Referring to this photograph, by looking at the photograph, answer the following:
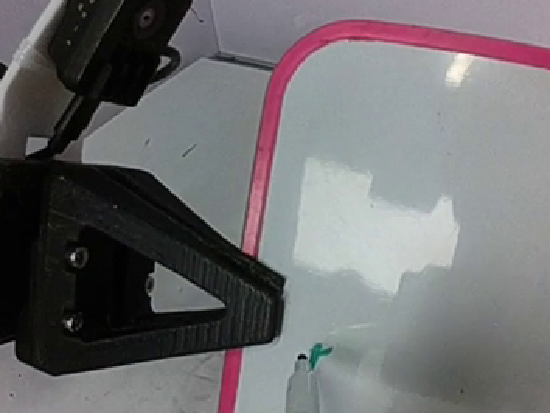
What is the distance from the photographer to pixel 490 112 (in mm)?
117

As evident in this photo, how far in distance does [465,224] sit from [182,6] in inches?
4.78

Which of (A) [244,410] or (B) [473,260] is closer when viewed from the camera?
(B) [473,260]

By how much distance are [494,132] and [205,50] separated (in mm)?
745

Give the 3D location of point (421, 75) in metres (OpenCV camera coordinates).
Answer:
(0.035, -0.032, 0.124)

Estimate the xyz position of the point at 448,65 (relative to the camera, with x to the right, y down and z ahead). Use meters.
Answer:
(0.041, -0.034, 0.121)

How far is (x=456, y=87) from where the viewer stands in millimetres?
120

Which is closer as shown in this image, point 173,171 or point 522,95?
point 522,95

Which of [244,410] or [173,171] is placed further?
[173,171]

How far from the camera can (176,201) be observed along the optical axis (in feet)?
0.573

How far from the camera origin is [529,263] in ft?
0.383

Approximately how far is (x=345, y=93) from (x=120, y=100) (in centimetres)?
8.3

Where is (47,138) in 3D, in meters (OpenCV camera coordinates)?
(-0.080, -0.024, 0.176)

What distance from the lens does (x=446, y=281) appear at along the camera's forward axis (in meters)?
0.125

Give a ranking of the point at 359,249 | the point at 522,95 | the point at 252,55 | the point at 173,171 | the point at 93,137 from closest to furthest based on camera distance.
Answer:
1. the point at 522,95
2. the point at 359,249
3. the point at 173,171
4. the point at 93,137
5. the point at 252,55

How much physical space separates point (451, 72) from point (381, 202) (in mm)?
37

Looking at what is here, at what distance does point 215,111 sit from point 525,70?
0.562 meters

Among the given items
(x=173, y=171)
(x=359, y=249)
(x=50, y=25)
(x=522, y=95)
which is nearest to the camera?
(x=522, y=95)

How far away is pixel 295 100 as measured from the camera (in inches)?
5.65

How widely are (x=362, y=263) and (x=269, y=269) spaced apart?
2.7 cm

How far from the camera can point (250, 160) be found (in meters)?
0.560

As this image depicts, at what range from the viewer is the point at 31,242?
0.152m

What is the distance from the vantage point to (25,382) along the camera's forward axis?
383 mm
